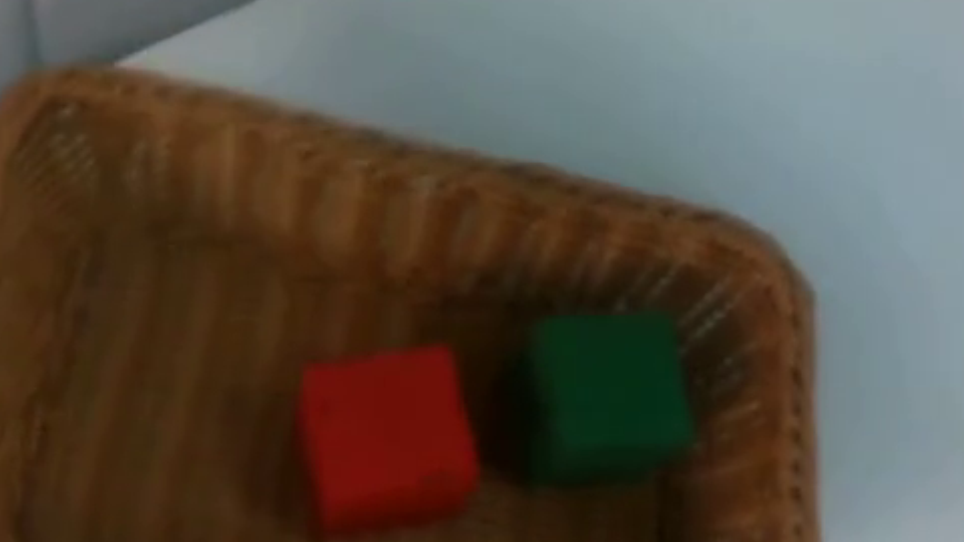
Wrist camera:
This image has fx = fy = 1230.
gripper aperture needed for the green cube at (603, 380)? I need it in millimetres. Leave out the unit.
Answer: 54
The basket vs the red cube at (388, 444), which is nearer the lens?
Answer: red cube
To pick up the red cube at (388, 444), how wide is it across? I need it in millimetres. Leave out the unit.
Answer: 53
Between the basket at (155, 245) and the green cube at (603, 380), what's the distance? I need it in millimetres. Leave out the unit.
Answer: 171
